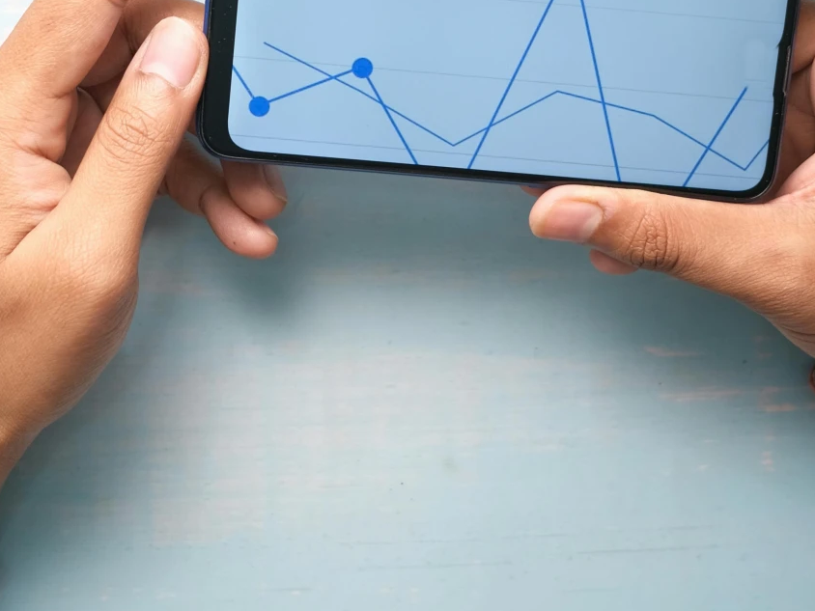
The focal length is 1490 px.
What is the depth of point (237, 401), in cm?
45.0
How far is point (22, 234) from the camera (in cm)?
38.5
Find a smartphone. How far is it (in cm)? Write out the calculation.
Position in the image: (495, 40)
Opposite edges: (206, 16), (791, 62)
Span in pixels = sqrt((791 - 206)^2 + (62 - 16)^2) = 587 px
Physical span ≈ 15.3 cm
Distance = focal length * physical span / span in pixels = 1490 * 15.3 / 587 = 38.8 cm
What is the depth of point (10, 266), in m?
0.379
